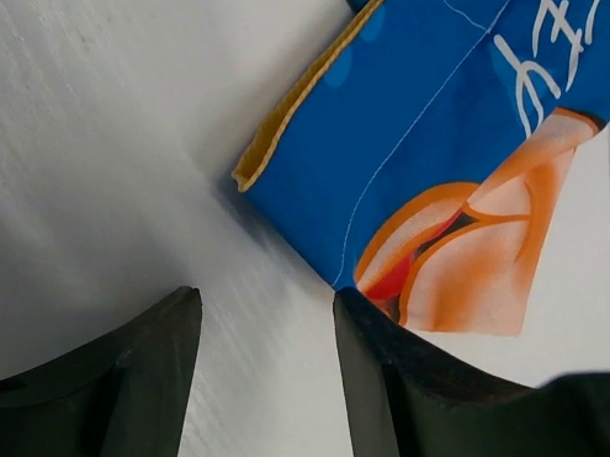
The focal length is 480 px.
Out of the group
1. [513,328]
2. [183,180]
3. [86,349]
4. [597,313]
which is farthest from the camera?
[597,313]

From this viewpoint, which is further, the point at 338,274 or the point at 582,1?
the point at 582,1

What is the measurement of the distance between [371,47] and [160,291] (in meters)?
0.104

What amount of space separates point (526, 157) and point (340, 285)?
125mm

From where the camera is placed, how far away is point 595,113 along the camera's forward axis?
0.841 ft

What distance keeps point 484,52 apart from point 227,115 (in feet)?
0.364

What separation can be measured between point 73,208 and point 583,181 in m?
0.326

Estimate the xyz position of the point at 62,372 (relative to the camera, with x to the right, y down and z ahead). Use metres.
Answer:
(-0.043, 0.025, 0.081)

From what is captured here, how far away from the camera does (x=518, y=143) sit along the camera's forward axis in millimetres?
200

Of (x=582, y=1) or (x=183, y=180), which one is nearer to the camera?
(x=183, y=180)

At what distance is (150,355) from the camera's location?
97 mm

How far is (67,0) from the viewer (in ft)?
0.372

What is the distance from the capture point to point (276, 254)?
167 mm

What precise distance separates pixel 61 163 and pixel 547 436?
0.118 meters

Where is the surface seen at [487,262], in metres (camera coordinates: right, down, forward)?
(0.086, 0.016, 0.230)

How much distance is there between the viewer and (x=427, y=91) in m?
0.179

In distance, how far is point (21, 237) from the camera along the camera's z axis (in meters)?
0.113

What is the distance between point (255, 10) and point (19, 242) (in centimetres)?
9.5

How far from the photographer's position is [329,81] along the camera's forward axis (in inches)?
6.08

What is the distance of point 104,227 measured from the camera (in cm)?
12.6

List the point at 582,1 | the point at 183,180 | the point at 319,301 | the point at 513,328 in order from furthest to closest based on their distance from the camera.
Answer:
1. the point at 513,328
2. the point at 582,1
3. the point at 319,301
4. the point at 183,180

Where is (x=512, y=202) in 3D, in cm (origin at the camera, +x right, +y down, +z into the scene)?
(10.1, -1.2, 23.9)

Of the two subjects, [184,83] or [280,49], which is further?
[280,49]
